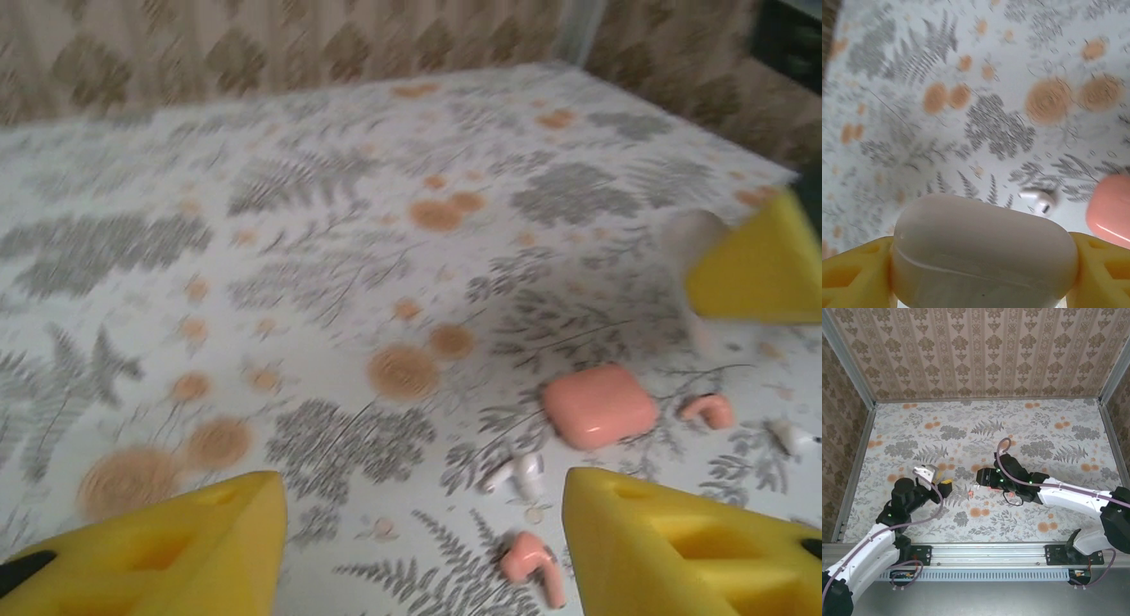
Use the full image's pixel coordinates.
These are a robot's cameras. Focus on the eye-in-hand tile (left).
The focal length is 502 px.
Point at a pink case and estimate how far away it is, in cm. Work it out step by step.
Position in the image: (598, 404)
Opposite edges: (550, 421), (646, 392)
Size in pixels = sqrt((646 - 550)**2 + (421 - 392)**2) = 100 px
Actual size ~ 5.9 cm
Distance from the camera = focal length * actual size / size in pixels = 502 * 5.9 / 100 = 29.6 cm
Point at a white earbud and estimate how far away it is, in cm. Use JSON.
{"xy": [513, 477], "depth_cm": 25.2}
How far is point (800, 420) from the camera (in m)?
0.312
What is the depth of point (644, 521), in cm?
6.9
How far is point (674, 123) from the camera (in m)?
0.677
